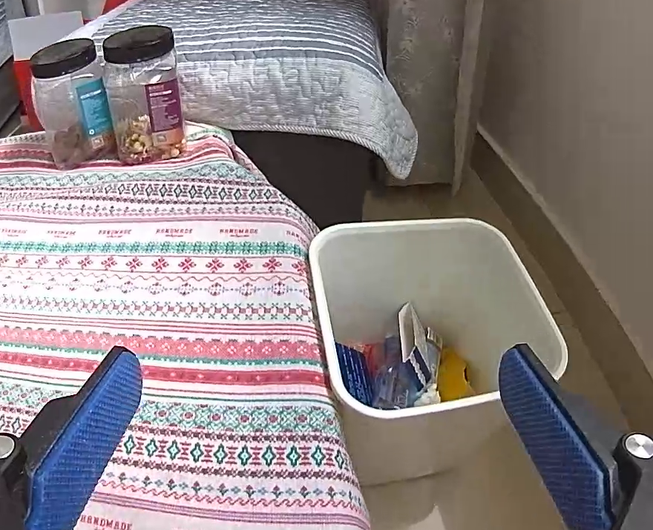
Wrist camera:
Along the depth axis, the spot at pixel (337, 100) lies beyond the spot at pixel (464, 394) by 91 millimetres.
Between the spot at pixel (225, 404) and the spot at pixel (405, 369), the distance is 247 millimetres.
The spot at pixel (405, 369) sits 520 millimetres from the camera.
The spot at pixel (233, 328) and the spot at pixel (349, 354) sit about 207 millimetres from each other.
